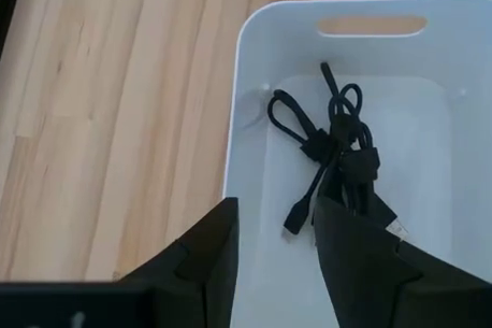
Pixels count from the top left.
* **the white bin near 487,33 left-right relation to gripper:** right
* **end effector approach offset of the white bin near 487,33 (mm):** 89
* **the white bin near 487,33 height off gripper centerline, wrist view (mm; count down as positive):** -53
